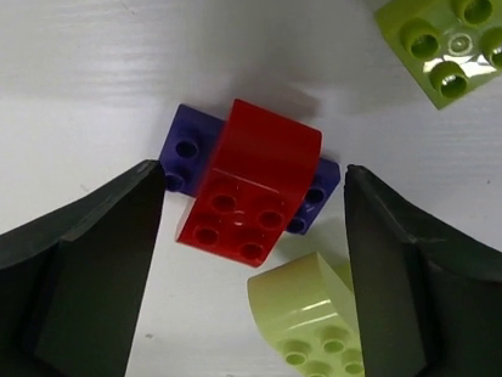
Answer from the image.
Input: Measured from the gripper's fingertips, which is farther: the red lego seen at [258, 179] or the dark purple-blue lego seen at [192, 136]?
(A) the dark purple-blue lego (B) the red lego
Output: (A)
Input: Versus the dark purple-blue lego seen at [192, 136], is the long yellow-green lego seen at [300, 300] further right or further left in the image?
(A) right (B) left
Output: (A)
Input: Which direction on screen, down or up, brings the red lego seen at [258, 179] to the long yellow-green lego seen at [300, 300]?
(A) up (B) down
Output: (B)
